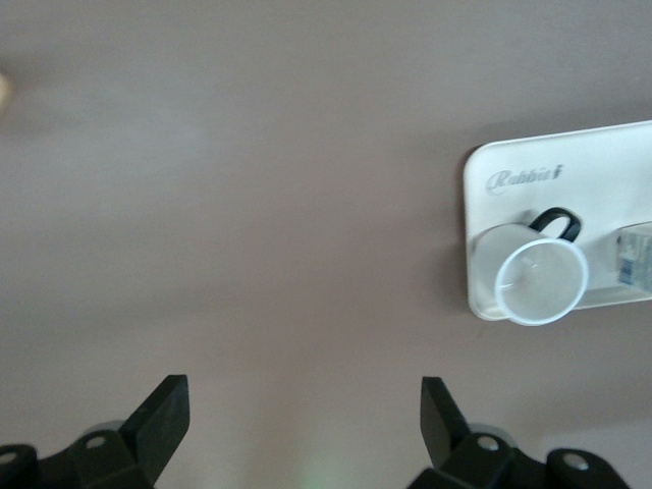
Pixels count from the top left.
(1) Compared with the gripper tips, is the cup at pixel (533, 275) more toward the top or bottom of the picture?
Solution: top
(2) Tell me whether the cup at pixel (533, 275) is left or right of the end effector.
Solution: right
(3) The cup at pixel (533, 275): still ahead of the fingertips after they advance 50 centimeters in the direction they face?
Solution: no
